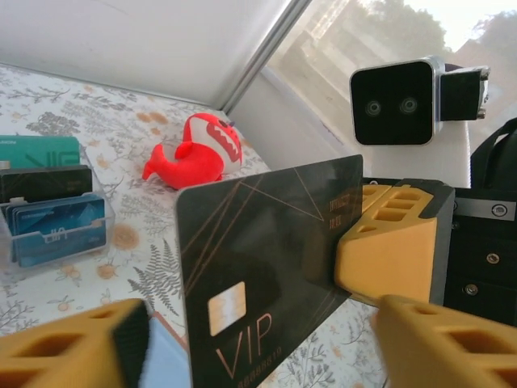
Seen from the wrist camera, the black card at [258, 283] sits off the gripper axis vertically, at 1.9 centimeters up.
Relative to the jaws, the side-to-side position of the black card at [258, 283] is 0.1 centimeters left.
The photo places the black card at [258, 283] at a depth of 7.7 centimeters.
